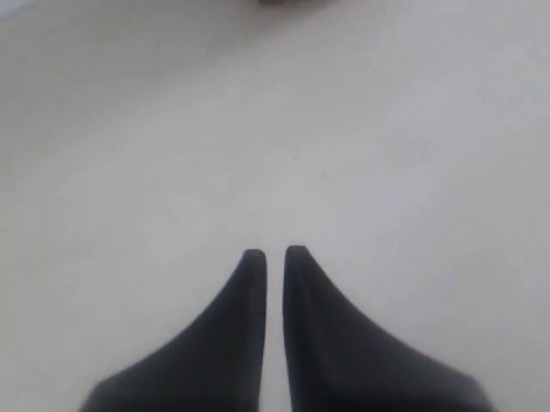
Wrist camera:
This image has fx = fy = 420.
Input: Find out if the surface at x=415, y=72 is farther than 63 centimetres from the camera
Output: no
Input: Can you tell me which is farther away, the surface at x=55, y=82 or the surface at x=253, y=245?
Output: the surface at x=55, y=82
Input: Check whether the distance from the camera to the surface at x=432, y=185 is below 20 centimetres.
Output: no
Input: Is the surface at x=12, y=299 more distant from the camera than 20 centimetres?
Output: yes
Input: Find the distance between the surface at x=430, y=195 and the camera. Roughly is fine.
Output: 37 centimetres
Input: depth from camera for the surface at x=504, y=263
Roughly is fine.
Output: 34 centimetres
